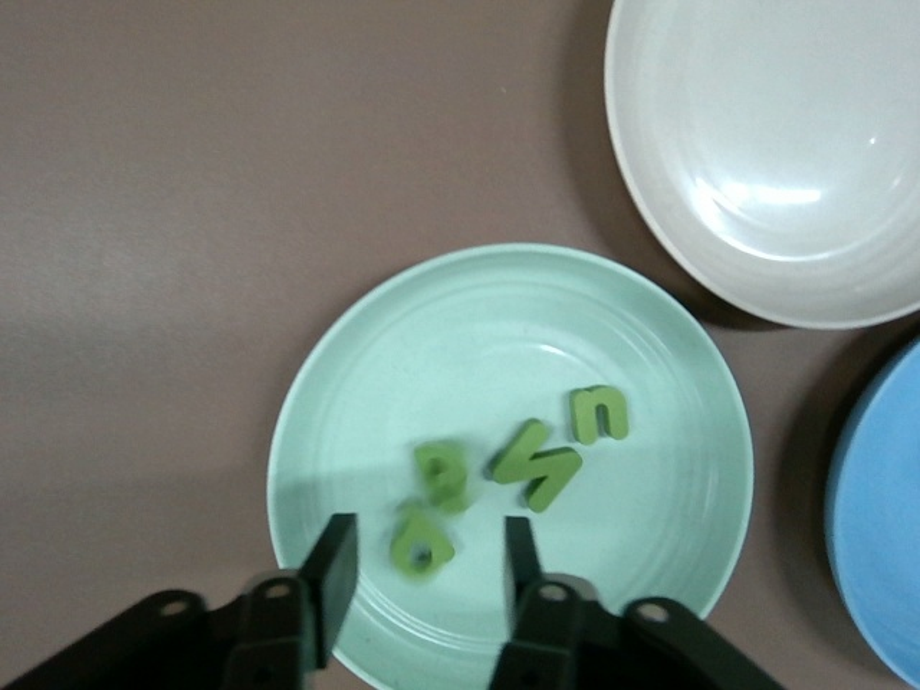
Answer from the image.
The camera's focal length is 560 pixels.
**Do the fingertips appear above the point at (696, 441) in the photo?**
no

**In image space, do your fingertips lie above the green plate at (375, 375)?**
no

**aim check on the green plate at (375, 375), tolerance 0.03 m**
no

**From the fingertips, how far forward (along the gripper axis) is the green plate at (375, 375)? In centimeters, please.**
7.1

